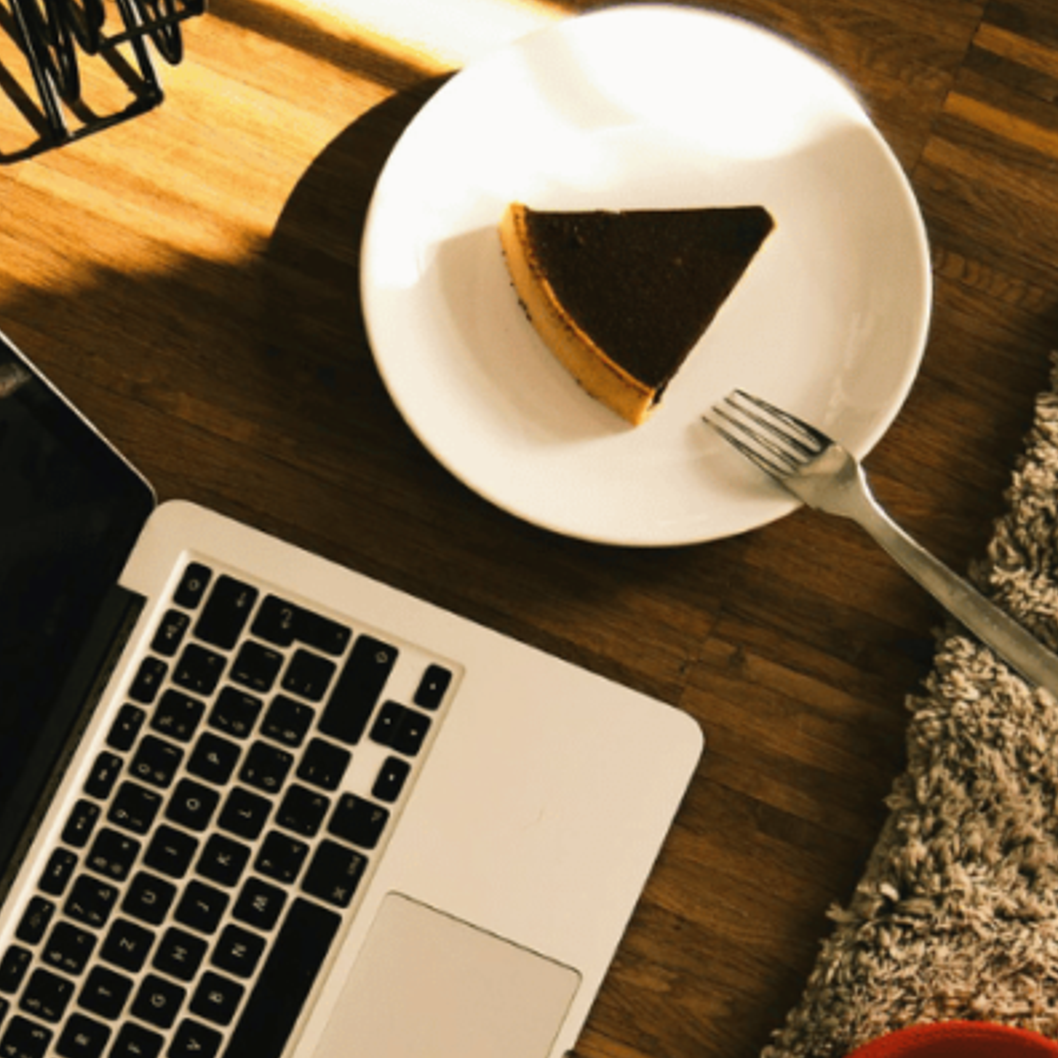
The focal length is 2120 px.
Work out how far the metal fork is from the camera's viewpoint. A rough figure will do. Answer: about 30 in
How far off is the laptop at column 76, row 896 from whoever took this picture? A rough figure will do. Answer: about 30 in
The headphone headband is how far from the camera? A rough figure will do. Answer: about 30 in
What distance is the white ceramic plate from the camera at? A rough figure will do. Answer: about 32 in
